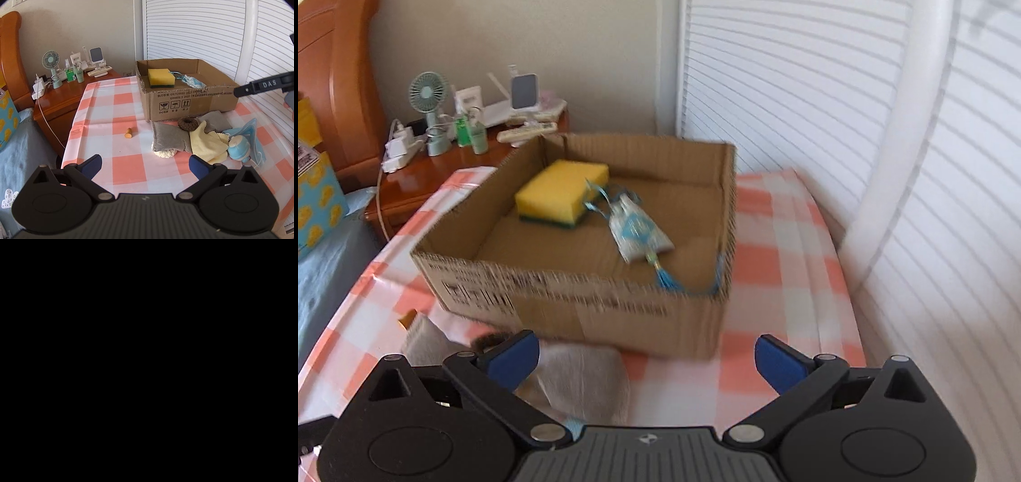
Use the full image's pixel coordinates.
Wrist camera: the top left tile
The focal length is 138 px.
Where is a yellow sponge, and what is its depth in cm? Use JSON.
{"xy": [161, 77], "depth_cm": 36.3}
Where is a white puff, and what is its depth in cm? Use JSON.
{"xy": [165, 153], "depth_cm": 22.7}
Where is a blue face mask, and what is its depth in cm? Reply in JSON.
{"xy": [254, 136], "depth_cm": 20.7}
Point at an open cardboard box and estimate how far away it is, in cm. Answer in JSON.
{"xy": [184, 108], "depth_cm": 28.7}
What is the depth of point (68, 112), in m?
0.53
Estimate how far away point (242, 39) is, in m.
0.36
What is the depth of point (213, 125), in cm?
26.5
